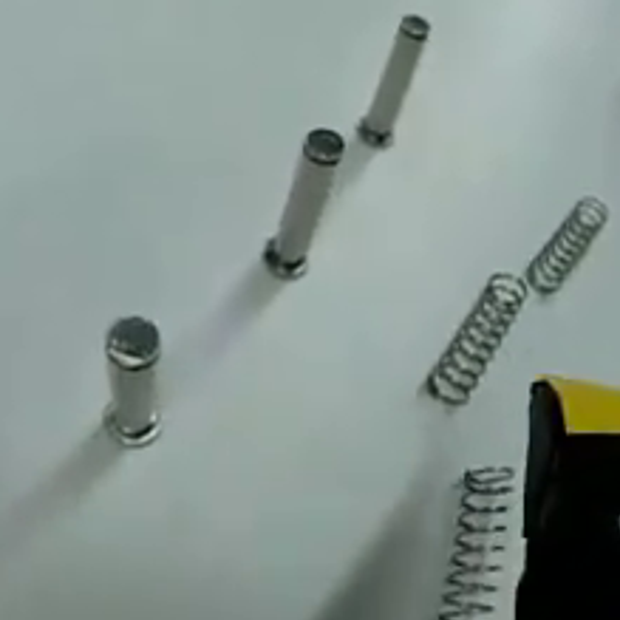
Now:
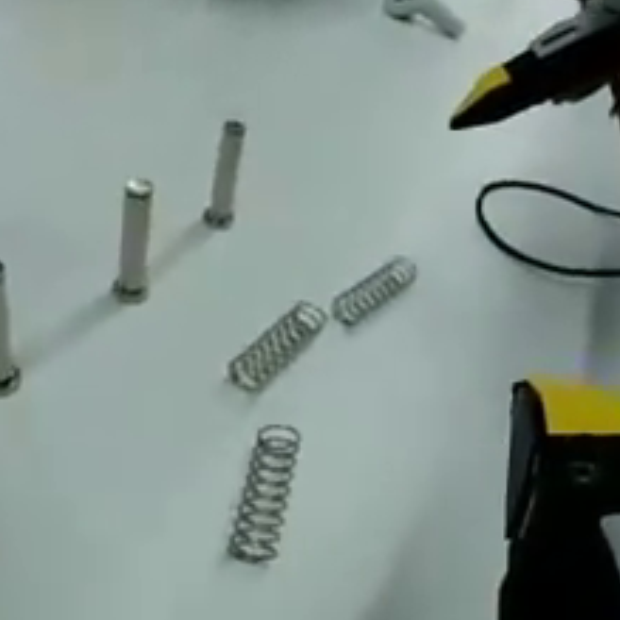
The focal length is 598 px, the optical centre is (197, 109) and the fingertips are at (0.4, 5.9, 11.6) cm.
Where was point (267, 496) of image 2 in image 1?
[479, 549]
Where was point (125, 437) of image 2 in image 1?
[308, 492]
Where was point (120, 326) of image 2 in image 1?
[279, 317]
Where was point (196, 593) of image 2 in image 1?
out of view
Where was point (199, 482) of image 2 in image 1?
[395, 530]
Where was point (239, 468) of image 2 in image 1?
[442, 511]
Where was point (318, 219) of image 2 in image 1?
[487, 132]
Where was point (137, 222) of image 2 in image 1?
[313, 190]
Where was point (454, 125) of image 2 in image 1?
out of view
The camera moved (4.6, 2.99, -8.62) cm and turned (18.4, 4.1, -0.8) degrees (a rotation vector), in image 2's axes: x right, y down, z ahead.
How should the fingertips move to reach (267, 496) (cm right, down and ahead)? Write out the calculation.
Same point in image 1: (479, 549)
Lens distortion: too large to triangulate
Depth by eye ~ 17.0 cm
Right of the camera ~ 2.4 cm
Down from the camera ~ 13.0 cm
From the fingertips = (right, down, depth) - fingertips = (2.4, 13.0, 17.0) - (0.4, 5.9, 11.6) = (2.0, 7.1, 5.4) cm
Between the fingers? no
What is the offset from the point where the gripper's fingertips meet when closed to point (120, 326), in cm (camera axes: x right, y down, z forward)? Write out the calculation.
Same point in image 1: (279, 317)
Lens distortion: small
Corrected for the turn = (279, 317) rotated by (-18.4, -4.1, 0.8) degrees = (242, 567)
Disparity in y = 567 - 326 = 241 px
Pixels from centre = 567 - 109 = 458 px
Depth = (focal length * move down - pixels from centre * move ahead) / disparity = (598 * 2.99 - 458 * (-8.62)) / 241 = (1788.02 - (-3947.96)) / 241 = 5735.98 / 241 = 23.8 cm
Right of the camera ~ -3.2 cm
Down from the camera ~ 9.1 cm
From the fingertips = (right, down, depth) - fingertips = (-3.2, 9.1, 23.8) - (0.4, 5.9, 11.6) = (-3.6, 3.2, 12.2) cm
Between the fingers? no
